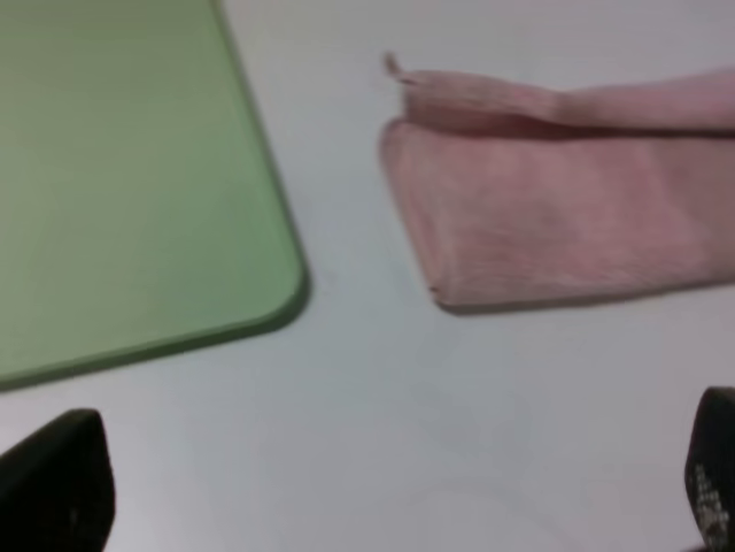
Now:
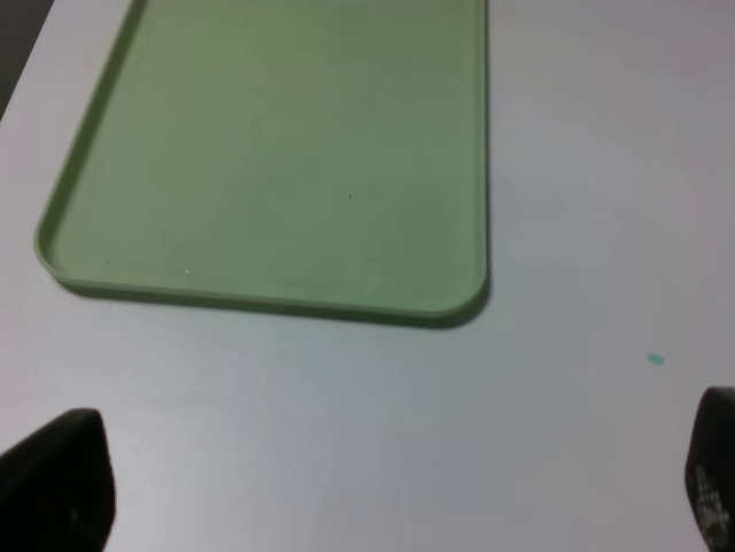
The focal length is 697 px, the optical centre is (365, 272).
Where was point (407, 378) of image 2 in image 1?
[253, 392]
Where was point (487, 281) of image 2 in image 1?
[305, 270]
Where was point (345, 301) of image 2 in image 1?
[168, 337]
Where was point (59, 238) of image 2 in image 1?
out of view
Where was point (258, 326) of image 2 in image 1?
[82, 392]
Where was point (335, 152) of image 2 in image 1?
[114, 186]
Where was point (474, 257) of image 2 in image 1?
[287, 251]
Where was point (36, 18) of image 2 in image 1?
out of view
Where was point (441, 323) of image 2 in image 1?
[273, 326]
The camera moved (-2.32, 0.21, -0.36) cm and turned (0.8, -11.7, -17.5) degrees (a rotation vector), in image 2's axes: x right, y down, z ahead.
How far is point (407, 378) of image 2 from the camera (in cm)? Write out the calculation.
Match in image 1: (253, 392)
Lens distortion: small
Without the rotation = (253, 392) rotated by (-0.8, 11.7, 17.5) degrees = (362, 383)
Shift in x = 362 - 407 = -45 px
Pixels from centre = 362 - 365 = -3 px
Depth = (focal length × move right - pixels from centre × move ahead) / shift = (697 × (-2.32) - (-3) × (-0.36)) / (-45) = (-1617.04 - 1.08) / (-45) = -1618.12 / (-45) = 36.0 cm
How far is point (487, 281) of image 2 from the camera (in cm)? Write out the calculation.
Match in image 1: (305, 270)
Lens distortion: small
Without the rotation = (305, 270) rotated by (-0.8, 11.7, 17.5) degrees = (448, 283)
Shift in x = 448 - 487 = -39 px
Pixels from centre = 448 - 365 = 83 px
Depth = (focal length × move right - pixels from centre × move ahead) / shift = (697 × (-2.32) - 83 × (-0.36)) / (-39) = (-1617.04 - (-29.88)) / (-39) = -1587.16 / (-39) = 40.7 cm
